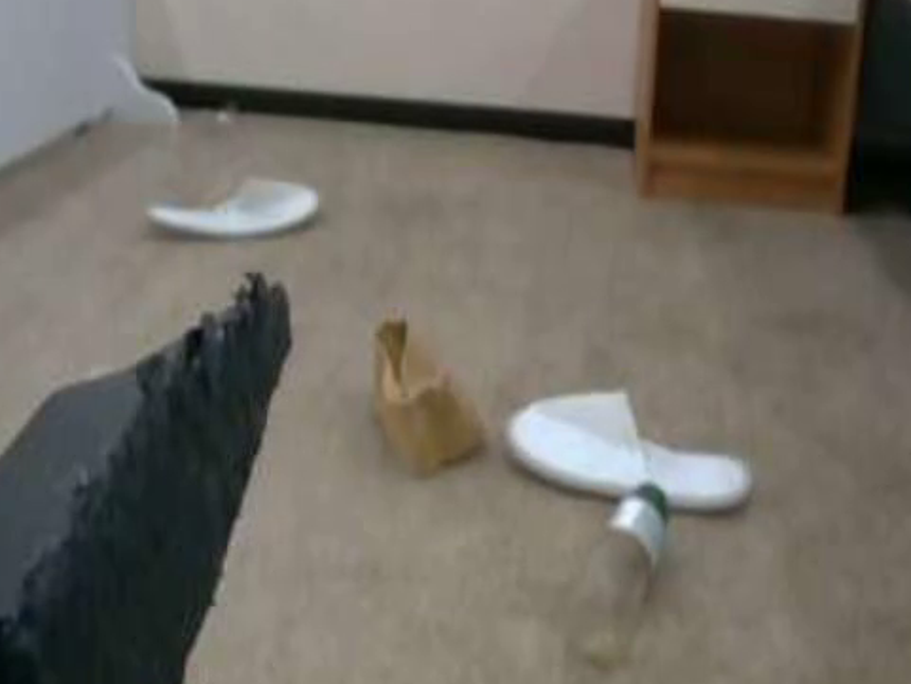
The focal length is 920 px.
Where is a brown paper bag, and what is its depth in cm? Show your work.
Pixel: (430, 419)
Endpoints: (381, 423), (448, 374)
Size in pixels = √((448 - 381)² + (423 - 374)²) = 83 px
True size ≈ 8.4 cm
Distance = focal length · true size / size in pixels = 920 · 8.4 / 83 = 93.1 cm
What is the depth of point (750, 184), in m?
1.792
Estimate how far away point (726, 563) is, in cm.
89.1
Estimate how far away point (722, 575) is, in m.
0.874
